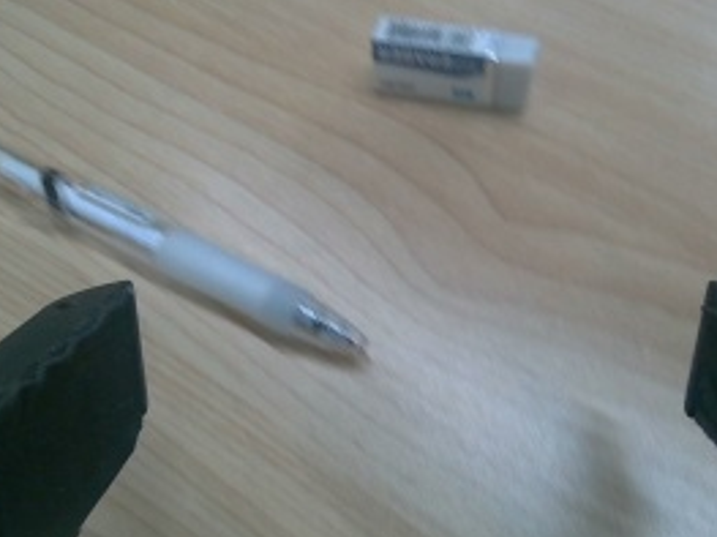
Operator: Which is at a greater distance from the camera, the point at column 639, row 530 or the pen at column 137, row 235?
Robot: The pen at column 137, row 235.
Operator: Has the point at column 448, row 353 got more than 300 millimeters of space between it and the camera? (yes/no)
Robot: No.
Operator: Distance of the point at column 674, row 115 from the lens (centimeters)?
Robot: Roughly 15.9 centimeters.
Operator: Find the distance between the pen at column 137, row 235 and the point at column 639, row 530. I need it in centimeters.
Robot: Roughly 12.6 centimeters.
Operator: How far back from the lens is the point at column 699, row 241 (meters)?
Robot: Roughly 0.140 meters.
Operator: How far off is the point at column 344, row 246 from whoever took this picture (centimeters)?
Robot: Roughly 14.7 centimeters.
